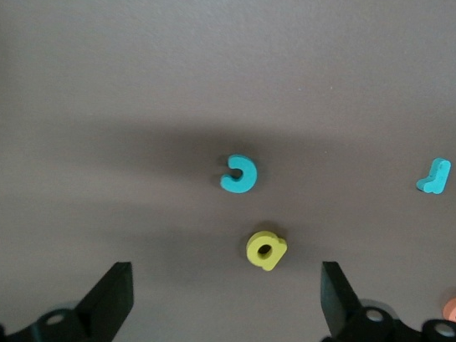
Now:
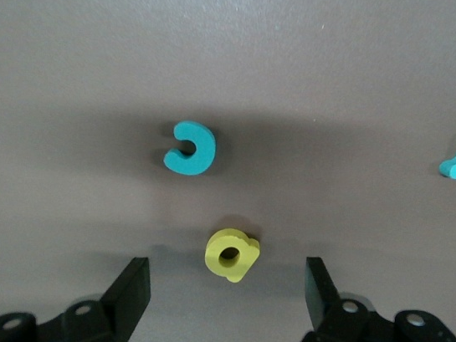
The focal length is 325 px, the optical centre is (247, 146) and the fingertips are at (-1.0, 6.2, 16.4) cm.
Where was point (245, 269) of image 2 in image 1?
[276, 261]
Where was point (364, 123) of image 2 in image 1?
[362, 151]
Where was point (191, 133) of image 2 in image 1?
[240, 163]
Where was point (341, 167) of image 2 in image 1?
[345, 184]
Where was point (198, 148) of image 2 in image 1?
[245, 174]
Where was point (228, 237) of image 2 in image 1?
[264, 237]
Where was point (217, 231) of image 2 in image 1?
[256, 232]
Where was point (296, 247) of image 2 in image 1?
[312, 244]
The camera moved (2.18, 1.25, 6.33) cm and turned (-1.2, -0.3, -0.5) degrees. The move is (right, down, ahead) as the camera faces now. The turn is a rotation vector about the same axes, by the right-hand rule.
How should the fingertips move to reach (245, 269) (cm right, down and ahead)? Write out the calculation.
In image 1: (276, 261)
Lens distortion: small
With the camera's turn undone = (276, 261) rotated by (1.2, 0.3, 0.5) degrees = (277, 254)
Parallax in x = 277 - 245 = 32 px
Pixels from centre = 277 - 247 = 30 px
Depth = (focal length · move right - pixels from centre · move ahead) / parallax = (325 · 2.18 - 30 · 6.33) / 32 = (708.5 - 189.9) / 32 = 518.6 / 32 = 16.2 cm
Right of the camera = (x - centre x) · depth / focal length = (245 - 247) · 16.2 / 325 = -0.1 cm
Down from the camera = (y - centre y) · depth / focal length = (269 - 146) · 16.2 / 325 = 6.1 cm
Offset = (right, down, depth) - fingertips = (-0.1, 6.1, 16.2) - (-1.0, 6.2, 16.4) = (0.9, -0.1, -0.2) cm
Is that point where the fingertips would close? yes
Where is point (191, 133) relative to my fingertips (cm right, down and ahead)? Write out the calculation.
In image 1: (240, 163)
Lens distortion: small
With the camera's turn undone = (240, 163) rotated by (1.2, 0.3, 0.5) degrees = (242, 156)
Parallax in x = 242 - 191 = 51 px
Pixels from centre = 242 - 247 = -5 px
Depth = (focal length · move right - pixels from centre · move ahead) / parallax = (325 · 2.18 - (-5) · 6.33) / 51 = (708.5 - (-31.65)) / 51 = 740.15 / 51 = 14.5 cm
Right of the camera = (x - centre x) · depth / focal length = (191 - 247) · 14.5 / 325 = -2.5 cm
Down from the camera = (y - centre y) · depth / focal length = (133 - 146) · 14.5 / 325 = -0.6 cm
Offset = (right, down, depth) - fingertips = (-2.5, -0.6, 14.5) - (-1.0, 6.2, 16.4) = (-1.5, -6.8, -1.9) cm
Is that point where the fingertips would close? no
